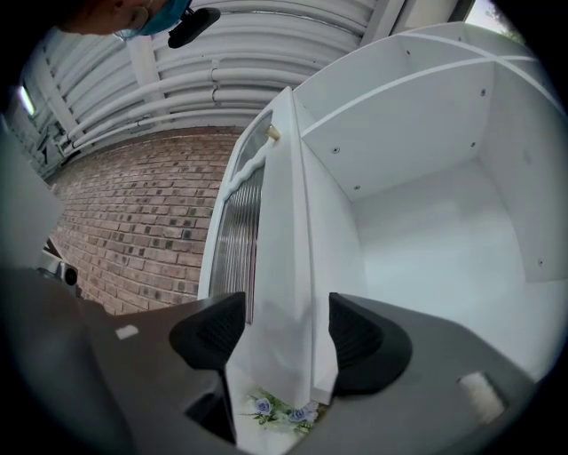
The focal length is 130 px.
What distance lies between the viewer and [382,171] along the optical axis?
0.236m

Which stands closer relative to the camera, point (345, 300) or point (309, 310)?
point (345, 300)

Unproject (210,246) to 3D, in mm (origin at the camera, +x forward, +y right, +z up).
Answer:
(295, -174, -52)

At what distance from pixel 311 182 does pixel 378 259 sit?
24.8 cm

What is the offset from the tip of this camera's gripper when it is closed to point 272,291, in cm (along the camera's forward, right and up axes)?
(1.0, -0.4, -0.9)

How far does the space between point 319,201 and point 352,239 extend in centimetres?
14.1

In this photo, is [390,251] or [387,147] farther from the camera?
[390,251]

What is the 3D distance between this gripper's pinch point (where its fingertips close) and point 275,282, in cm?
1.0

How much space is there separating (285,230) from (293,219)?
14 mm

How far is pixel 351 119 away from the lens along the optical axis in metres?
0.154

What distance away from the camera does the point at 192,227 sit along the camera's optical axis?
0.570 m

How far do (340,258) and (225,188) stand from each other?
0.311 metres

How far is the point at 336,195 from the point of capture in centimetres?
24.6

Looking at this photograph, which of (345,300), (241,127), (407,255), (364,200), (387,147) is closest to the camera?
(345,300)

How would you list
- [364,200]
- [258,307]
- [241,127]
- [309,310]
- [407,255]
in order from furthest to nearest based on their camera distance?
[241,127] → [364,200] → [407,255] → [258,307] → [309,310]

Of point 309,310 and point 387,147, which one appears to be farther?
point 387,147

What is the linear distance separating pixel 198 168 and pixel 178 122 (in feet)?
2.421

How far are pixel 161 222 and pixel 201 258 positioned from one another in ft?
1.037

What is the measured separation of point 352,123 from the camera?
0.520 ft

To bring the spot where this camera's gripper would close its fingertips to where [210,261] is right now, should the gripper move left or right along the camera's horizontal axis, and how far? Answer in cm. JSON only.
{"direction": "left", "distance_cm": 15.3}

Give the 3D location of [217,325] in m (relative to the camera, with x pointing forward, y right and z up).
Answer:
(0.059, -0.036, -0.055)

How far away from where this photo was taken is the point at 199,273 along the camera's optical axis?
49.7cm

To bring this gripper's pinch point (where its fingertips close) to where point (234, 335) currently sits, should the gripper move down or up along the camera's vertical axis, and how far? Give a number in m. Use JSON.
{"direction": "down", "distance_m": 0.023}

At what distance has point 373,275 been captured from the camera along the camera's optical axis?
0.264 meters

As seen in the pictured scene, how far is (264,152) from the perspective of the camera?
8.83 inches

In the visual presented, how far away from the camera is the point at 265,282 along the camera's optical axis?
0.125m

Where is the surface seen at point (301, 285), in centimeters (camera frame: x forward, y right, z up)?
(10.3, 1.4, -4.9)
